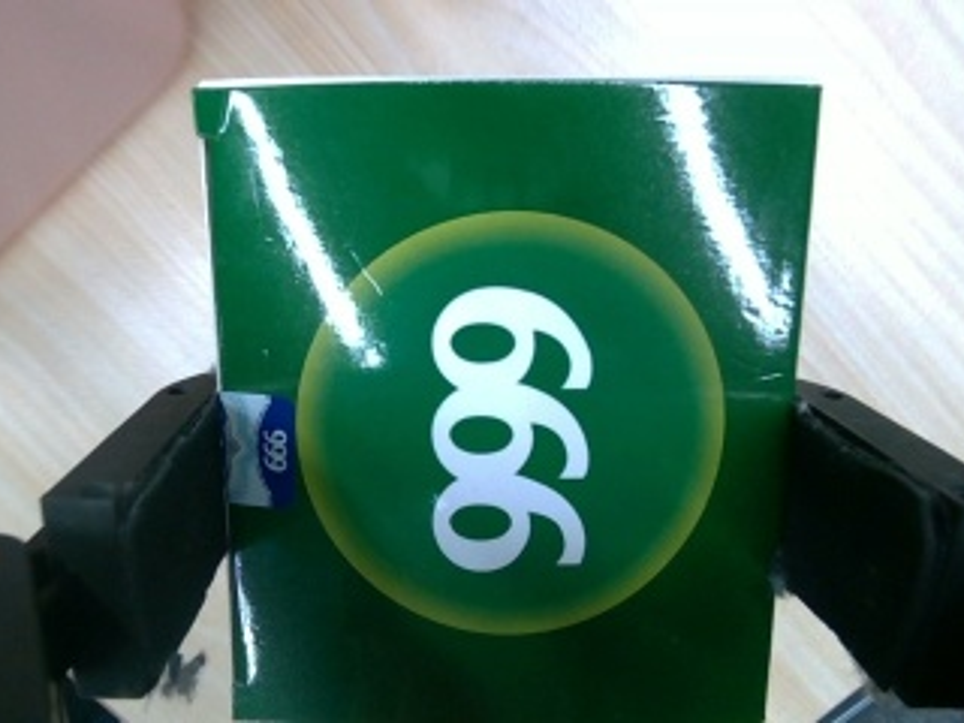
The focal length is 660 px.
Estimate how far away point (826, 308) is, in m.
0.212
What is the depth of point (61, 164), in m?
0.191
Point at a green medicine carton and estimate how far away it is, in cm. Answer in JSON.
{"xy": [510, 248], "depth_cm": 8.1}
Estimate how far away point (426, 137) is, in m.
0.079
